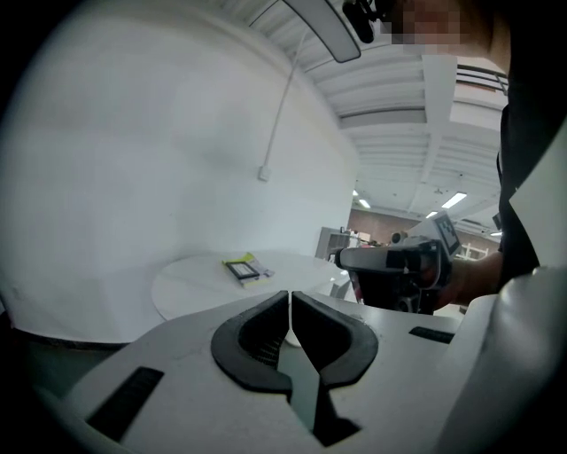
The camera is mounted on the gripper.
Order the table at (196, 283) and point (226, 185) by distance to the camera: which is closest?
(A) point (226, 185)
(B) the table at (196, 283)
(B)
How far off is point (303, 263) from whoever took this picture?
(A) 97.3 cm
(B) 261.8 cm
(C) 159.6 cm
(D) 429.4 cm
(A)
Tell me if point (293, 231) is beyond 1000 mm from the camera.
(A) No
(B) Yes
(B)
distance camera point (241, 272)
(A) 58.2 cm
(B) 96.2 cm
(A)
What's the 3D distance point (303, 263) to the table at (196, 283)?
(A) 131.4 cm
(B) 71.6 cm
(B)
